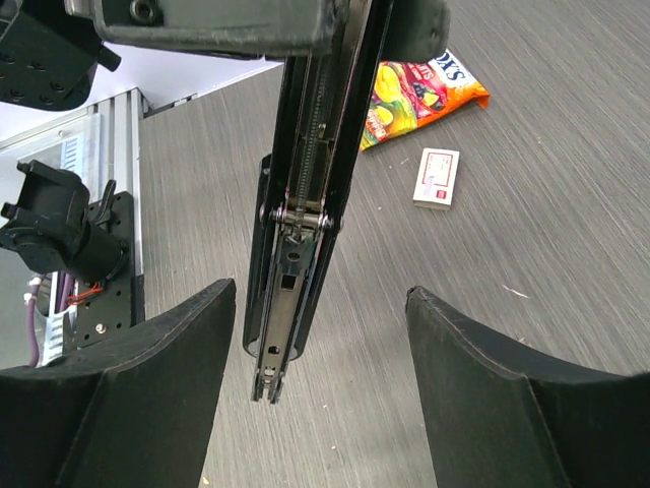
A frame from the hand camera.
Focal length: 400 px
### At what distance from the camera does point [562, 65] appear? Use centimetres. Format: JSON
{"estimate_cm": 46.5}

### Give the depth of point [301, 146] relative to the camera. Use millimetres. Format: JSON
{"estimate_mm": 114}

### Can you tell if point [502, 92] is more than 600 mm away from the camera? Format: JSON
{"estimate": false}

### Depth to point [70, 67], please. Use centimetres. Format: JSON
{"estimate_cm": 21.1}

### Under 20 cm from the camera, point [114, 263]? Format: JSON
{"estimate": false}

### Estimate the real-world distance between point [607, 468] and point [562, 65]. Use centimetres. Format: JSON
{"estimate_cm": 53.8}

